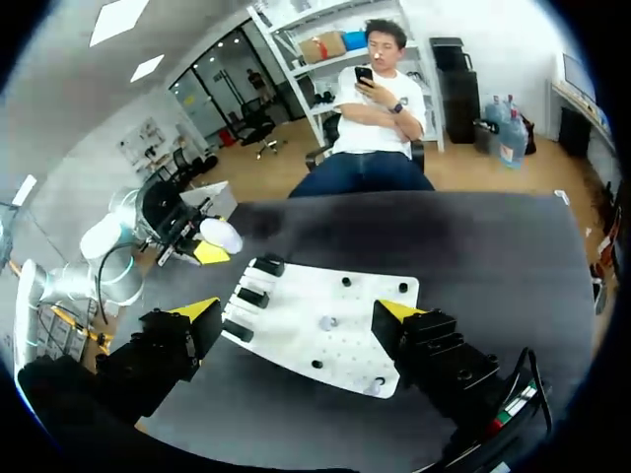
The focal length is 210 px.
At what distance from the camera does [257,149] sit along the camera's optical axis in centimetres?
337.5

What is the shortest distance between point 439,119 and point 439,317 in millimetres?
1947

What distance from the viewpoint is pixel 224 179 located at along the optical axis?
3045mm

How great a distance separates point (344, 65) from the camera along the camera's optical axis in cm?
149.1

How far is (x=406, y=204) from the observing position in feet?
1.120

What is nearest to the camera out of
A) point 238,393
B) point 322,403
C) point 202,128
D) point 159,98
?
point 322,403

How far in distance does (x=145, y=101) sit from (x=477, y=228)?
5300mm

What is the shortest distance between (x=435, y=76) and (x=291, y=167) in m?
1.903

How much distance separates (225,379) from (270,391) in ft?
0.283

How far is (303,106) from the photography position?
1.679 meters

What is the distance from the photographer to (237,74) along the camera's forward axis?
306.4cm

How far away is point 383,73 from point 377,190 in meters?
0.620

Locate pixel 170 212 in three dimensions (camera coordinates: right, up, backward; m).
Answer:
(-0.201, 0.026, -0.268)

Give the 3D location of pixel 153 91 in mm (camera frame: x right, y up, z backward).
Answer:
(-3356, 3095, -2946)

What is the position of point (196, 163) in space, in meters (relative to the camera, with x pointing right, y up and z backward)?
(-2.258, 1.406, -3.839)

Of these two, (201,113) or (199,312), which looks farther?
(201,113)

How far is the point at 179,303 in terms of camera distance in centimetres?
40.8

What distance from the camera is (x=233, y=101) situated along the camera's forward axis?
3591 millimetres

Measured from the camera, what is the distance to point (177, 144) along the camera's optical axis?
3834 millimetres

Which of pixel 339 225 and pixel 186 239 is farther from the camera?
pixel 339 225

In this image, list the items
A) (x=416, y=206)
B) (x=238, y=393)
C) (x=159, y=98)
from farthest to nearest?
1. (x=159, y=98)
2. (x=416, y=206)
3. (x=238, y=393)

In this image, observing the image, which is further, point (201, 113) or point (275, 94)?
point (201, 113)

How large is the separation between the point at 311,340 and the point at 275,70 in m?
4.009
